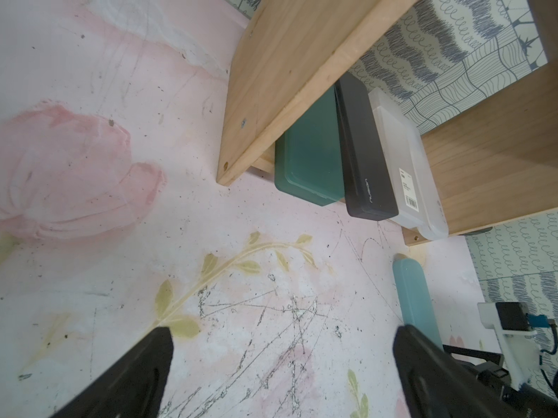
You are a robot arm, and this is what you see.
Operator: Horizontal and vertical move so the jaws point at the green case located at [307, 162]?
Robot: Right 0.9 inches and up 0.9 inches.
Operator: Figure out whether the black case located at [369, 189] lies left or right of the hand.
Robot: Right.
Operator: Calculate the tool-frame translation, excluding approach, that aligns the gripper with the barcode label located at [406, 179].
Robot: Right 6.9 inches and down 1.3 inches.
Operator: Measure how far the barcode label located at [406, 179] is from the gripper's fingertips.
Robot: 12.2 inches.
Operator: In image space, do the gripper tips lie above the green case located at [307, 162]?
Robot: No.
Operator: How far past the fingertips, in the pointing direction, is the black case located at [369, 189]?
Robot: 7.1 inches.
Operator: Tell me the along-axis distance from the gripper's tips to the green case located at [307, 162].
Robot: 5.8 inches.
